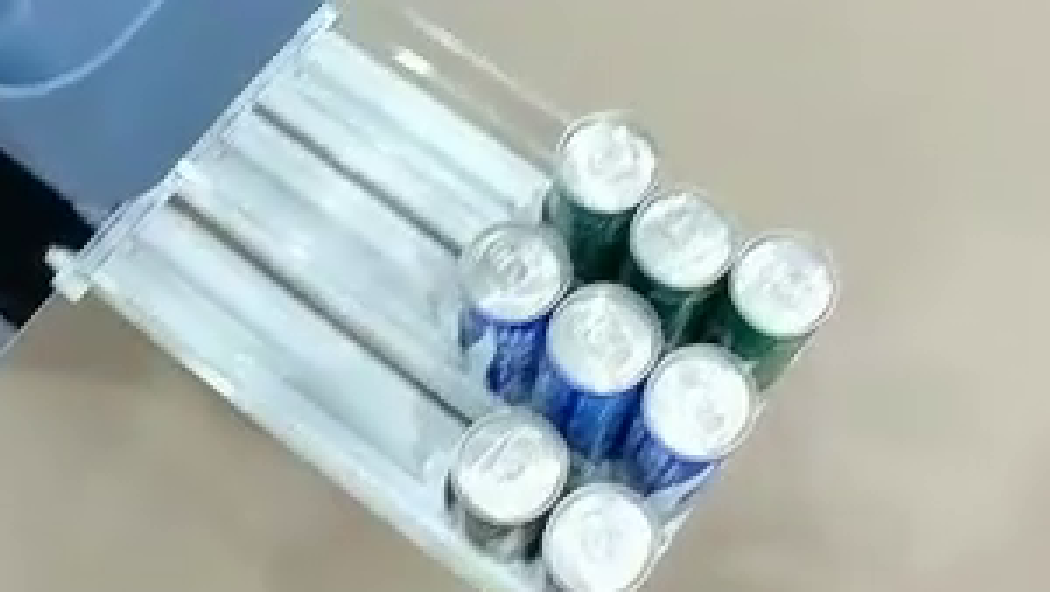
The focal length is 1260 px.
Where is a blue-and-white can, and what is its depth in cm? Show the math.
Position in the image: (600, 352)
Opposite edges: (542, 348), (639, 390)
Span in pixels = √((639 − 542)² + (390 − 348)²) = 106 px
Real span ≈ 4.8 cm
Distance = focal length × real span ÷ span in pixels = 1260 × 4.8 ÷ 106 = 57.1 cm
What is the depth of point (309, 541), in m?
0.684
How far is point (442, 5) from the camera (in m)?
0.805
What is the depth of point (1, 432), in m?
0.709
